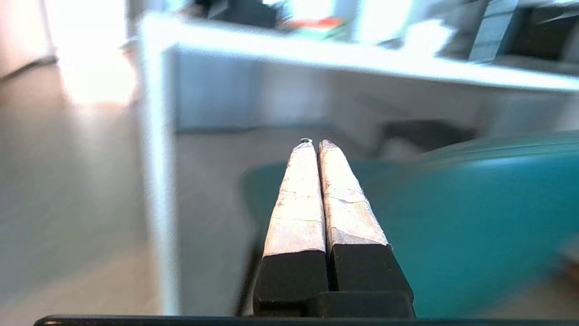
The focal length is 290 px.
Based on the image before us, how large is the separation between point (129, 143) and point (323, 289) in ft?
7.379

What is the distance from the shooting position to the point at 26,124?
2.014 meters

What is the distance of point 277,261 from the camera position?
0.248ft

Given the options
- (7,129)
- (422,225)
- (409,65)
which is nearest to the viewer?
(422,225)

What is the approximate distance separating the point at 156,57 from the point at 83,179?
1.398 meters

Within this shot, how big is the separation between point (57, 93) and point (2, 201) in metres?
1.723

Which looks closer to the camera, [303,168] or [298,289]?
[298,289]

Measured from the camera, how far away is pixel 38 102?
2375mm

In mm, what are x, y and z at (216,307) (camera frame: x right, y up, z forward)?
(-258, -486, 1015)

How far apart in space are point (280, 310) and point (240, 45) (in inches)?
21.36

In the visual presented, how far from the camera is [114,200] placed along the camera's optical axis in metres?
1.433

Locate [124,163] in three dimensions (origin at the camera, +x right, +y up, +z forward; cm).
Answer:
(-100.8, 2.4, 176.7)

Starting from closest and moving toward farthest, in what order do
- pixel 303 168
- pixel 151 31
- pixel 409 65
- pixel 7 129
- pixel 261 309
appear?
pixel 261 309
pixel 303 168
pixel 151 31
pixel 409 65
pixel 7 129

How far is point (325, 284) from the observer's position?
0.231 ft

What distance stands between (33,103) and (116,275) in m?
2.145

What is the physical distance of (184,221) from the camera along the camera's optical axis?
1.328 meters

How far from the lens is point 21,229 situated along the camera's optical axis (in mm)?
1172

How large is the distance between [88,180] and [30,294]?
0.743 metres

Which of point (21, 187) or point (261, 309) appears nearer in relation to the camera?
point (261, 309)

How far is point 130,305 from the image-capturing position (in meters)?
0.958

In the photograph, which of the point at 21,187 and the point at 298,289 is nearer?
the point at 298,289

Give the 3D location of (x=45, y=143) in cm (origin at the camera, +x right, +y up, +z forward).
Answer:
(-154.3, 14.7, 182.8)

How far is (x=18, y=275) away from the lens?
3.235 ft
